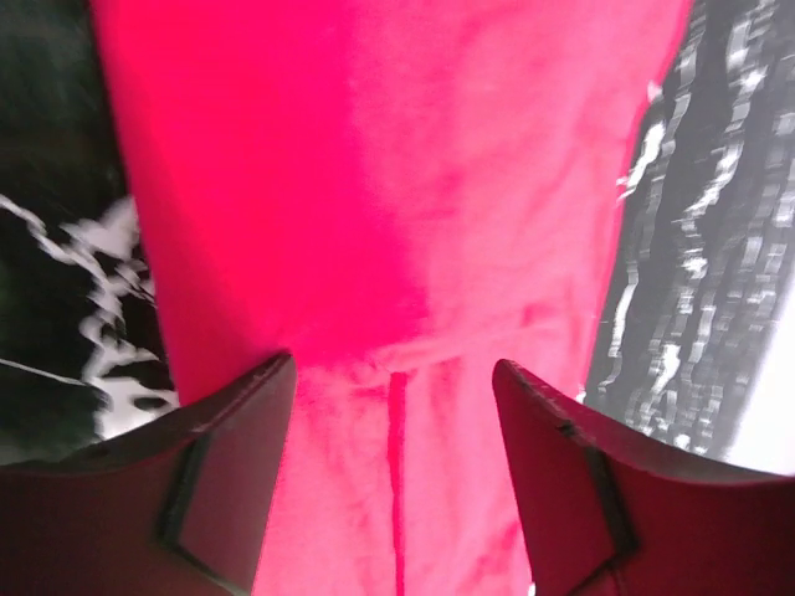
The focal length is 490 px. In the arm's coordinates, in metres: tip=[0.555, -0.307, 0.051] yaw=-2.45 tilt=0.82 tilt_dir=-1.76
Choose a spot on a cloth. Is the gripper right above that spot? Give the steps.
Cloth: at (374, 183)
Spot straight below the gripper: (356, 342)
Gap right in the image ~ 0.007 m
Gap up in the image ~ 0.053 m
Image right, in the arm's axes = (cos(yaw), sin(yaw)) = (cos(-2.45), sin(-2.45)) = (-0.770, -0.638)
Image up, in the arm's axes = (-sin(yaw), cos(yaw)) = (0.638, -0.770)
Move = gap right * image right + gap up * image up = 0.007 * (-0.770, -0.638) + 0.053 * (0.638, -0.770) = (0.028, -0.045) m
Goal = tip + move = (0.555, -0.307) + (0.028, -0.045) = (0.583, -0.352) m
Distance to move = sqrt(0.028**2 + (-0.045)**2) = 0.053 m
Lined up (within 0.02 m)? 0.053 >= 0.02, so no
